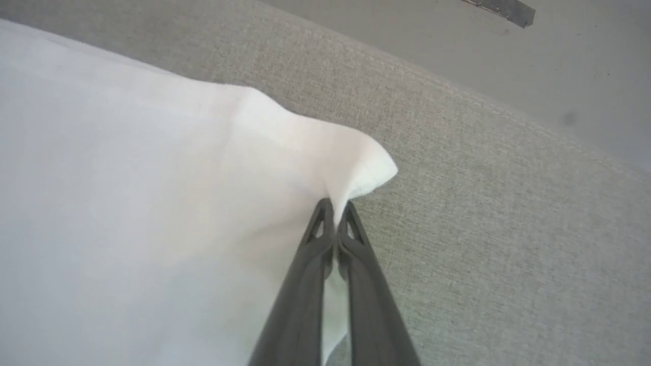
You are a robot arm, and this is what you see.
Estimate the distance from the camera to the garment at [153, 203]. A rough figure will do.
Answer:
The garment at [153, 203] appears at a camera distance of 10 centimetres.
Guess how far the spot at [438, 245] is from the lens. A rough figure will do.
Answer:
Seen from the camera, the spot at [438, 245] lies at a depth of 13 centimetres.
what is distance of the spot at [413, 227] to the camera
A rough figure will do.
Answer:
The camera's distance to the spot at [413, 227] comes out to 13 centimetres.
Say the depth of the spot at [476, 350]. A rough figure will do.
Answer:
From where the picture was taken, the spot at [476, 350] is about 12 centimetres away.
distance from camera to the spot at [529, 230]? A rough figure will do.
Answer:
Looking through the camera, the spot at [529, 230] is about 13 centimetres away.
